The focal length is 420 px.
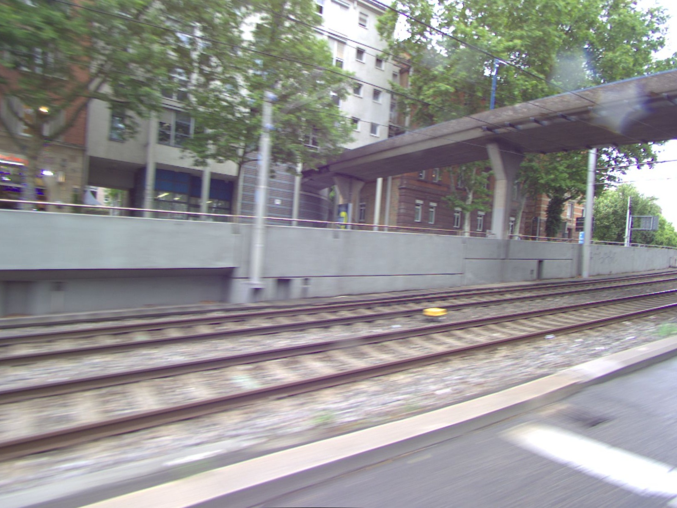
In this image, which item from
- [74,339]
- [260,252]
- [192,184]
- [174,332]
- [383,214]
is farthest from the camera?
[383,214]

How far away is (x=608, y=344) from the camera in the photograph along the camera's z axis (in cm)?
694

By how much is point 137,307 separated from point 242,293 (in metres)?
2.76

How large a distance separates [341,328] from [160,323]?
3.87 m

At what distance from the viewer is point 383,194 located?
1560 inches

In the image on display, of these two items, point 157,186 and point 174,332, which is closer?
point 174,332

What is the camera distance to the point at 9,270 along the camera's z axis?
8.52m

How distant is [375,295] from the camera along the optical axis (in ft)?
44.5

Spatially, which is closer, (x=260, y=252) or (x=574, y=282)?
(x=260, y=252)

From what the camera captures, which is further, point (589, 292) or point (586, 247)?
point (586, 247)

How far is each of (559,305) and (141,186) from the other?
25949 millimetres

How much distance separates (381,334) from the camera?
8.20 m

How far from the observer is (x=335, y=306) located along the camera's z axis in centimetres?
1142

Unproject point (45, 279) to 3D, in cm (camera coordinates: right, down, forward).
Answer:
(-677, 55, 925)

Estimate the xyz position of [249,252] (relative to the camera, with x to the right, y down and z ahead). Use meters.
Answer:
(-2.57, -0.05, 11.80)

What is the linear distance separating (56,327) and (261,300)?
515 centimetres

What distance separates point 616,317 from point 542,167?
27.3m

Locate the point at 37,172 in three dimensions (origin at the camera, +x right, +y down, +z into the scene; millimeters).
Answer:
(-16764, -4348, 22325)

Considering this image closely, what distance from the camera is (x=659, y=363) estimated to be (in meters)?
6.47

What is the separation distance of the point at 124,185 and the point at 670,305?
32070mm

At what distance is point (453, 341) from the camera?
8.44 meters

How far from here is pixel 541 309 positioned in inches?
471

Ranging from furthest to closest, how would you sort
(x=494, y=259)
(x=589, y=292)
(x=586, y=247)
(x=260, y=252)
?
(x=586, y=247), (x=494, y=259), (x=589, y=292), (x=260, y=252)
